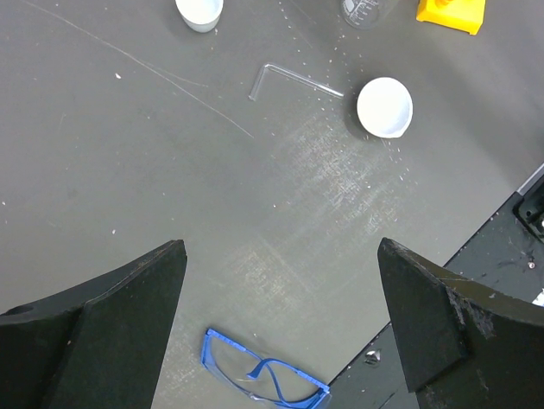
Prompt: Quick one: pixel column 42, row 343 or pixel column 329, row 95, which is farther out from the camera?
Response: pixel column 329, row 95

Prompt: In this picture, how far from the camera is pixel column 220, row 204? Report lengths in mm.
Response: 363 millimetres

Prompt: the depth at pixel column 493, row 28? Report lengths in mm.
Response: 408 millimetres

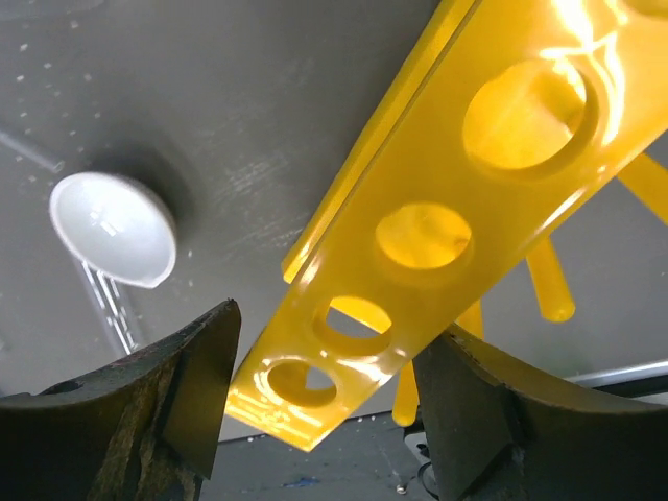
Prompt: Quick one: pixel column 386, row 422 or pixel column 198, row 237, which is farther out from the camera?
Response: pixel column 386, row 422

Prompt: In this picture, how far from the camera is pixel column 303, row 170? Report lengths in mm.
Response: 186 millimetres

Prompt: the depth at pixel column 33, row 44? Report lengths in mm.
Response: 178 millimetres

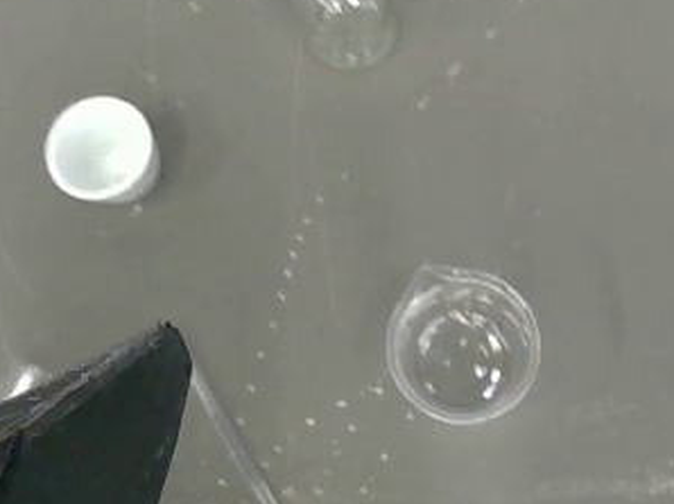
Prompt: In this picture, how far from the camera is pixel column 290, row 46? Report lengths in mm.
Response: 442 millimetres

Prompt: the depth at pixel column 439, row 328? Report lengths in mm.
Response: 402 millimetres

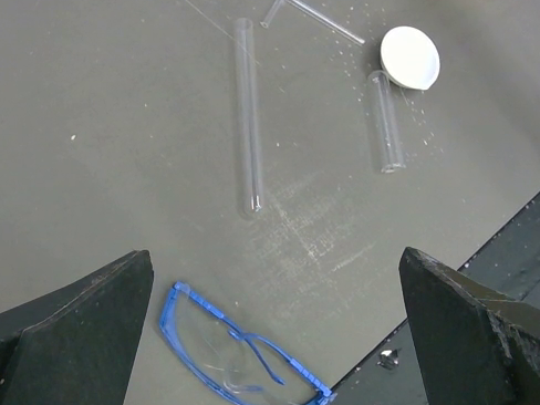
Prompt: In this picture, how far from the camera is pixel column 158, row 54? Report lengths in mm.
Response: 376 millimetres

Prompt: the depth at pixel column 525, row 153? Report lengths in mm.
Response: 459 millimetres

